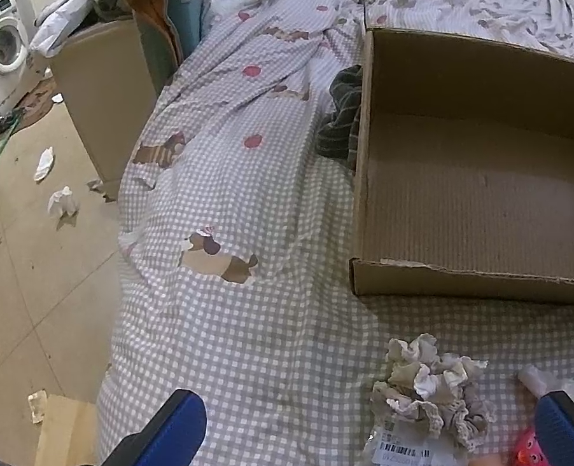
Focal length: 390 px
How far from the camera would you say the point at x=271, y=170 is?
(1) 0.630 metres
(2) 1.021 metres
(3) 1.656 metres
(4) 0.388 metres
4
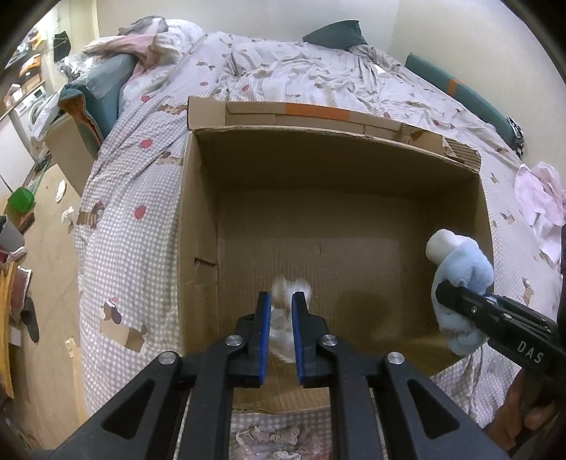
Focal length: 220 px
How far from the camera would you say the point at x=277, y=211 is?
(1) 0.114 metres
(2) 0.228 metres
(3) 0.057 metres
2
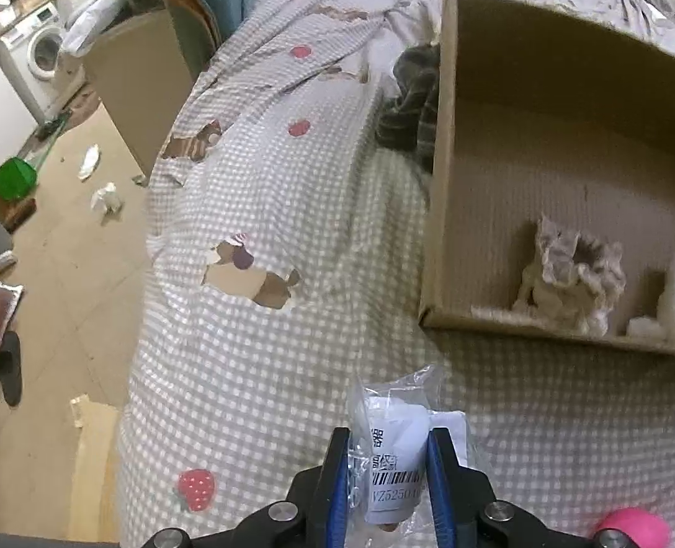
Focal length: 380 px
How far from the camera would you say the point at x=160, y=159 is?
(1) 0.133 metres
(2) 0.077 metres
(3) 0.231 metres
(4) 0.399 metres
4
